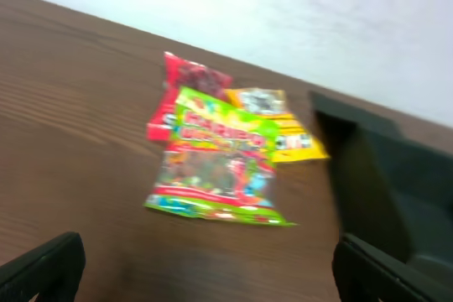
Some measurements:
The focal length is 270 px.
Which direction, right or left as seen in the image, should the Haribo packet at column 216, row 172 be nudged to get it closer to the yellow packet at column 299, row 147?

right

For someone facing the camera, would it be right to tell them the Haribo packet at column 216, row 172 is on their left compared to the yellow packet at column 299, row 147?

no

